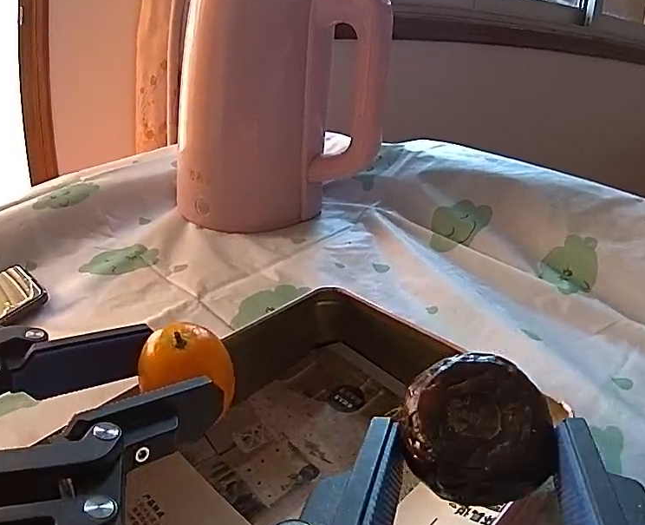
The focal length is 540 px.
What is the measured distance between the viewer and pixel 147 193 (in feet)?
1.621

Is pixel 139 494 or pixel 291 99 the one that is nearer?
pixel 139 494

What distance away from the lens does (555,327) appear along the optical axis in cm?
31.9

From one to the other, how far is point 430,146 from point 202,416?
392 mm

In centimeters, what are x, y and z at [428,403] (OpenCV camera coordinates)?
(2.2, 3.0, 10.9)

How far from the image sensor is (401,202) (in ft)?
1.470

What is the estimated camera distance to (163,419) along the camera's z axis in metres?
0.146

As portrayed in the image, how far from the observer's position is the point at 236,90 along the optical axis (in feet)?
1.331

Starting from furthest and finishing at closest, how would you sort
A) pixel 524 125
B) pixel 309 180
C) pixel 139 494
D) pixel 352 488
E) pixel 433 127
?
pixel 524 125, pixel 433 127, pixel 309 180, pixel 139 494, pixel 352 488

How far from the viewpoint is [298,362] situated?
0.293 metres

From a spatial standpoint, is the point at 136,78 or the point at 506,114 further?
the point at 506,114

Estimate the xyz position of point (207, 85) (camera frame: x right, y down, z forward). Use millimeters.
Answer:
(-99, -141, 411)

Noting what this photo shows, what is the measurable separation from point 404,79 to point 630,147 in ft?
3.560

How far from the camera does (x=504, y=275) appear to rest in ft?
1.189

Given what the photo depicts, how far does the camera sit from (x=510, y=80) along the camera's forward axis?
1.419 meters

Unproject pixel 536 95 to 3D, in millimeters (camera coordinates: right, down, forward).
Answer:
(629, -523, 1484)

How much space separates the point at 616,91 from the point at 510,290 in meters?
1.676

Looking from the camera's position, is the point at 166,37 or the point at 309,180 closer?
the point at 309,180

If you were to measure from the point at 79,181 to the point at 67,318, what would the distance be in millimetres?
192

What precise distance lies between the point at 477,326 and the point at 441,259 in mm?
84

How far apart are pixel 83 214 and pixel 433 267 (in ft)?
1.025

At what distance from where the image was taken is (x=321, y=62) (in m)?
0.410

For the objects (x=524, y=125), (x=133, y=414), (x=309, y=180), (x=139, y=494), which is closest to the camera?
(x=133, y=414)
